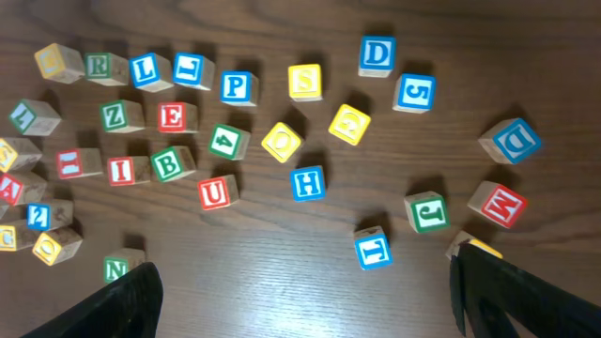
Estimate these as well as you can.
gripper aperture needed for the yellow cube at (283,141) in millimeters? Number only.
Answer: 32
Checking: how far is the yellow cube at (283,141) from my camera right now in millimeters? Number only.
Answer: 298
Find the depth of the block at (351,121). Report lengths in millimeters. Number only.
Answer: 286
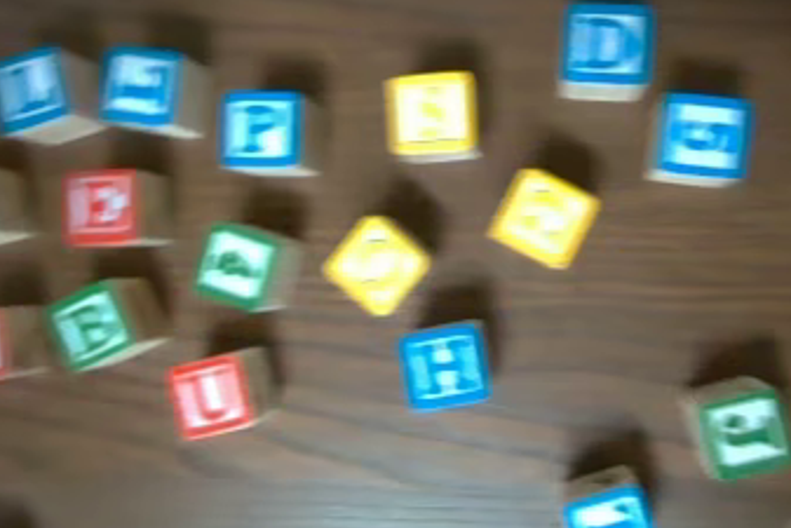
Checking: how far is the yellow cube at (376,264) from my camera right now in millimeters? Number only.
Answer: 300
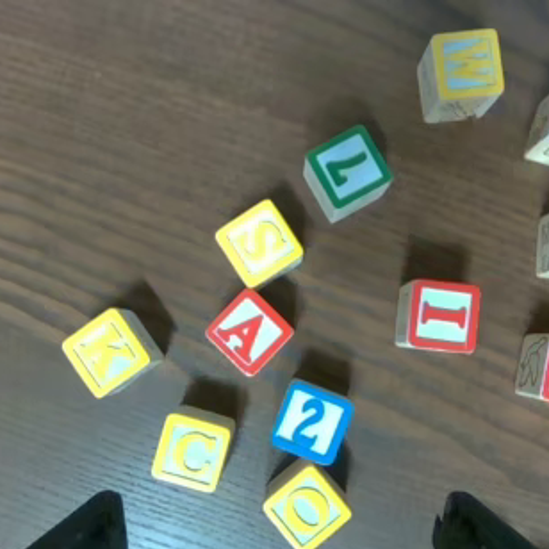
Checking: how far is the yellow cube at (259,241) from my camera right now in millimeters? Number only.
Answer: 259
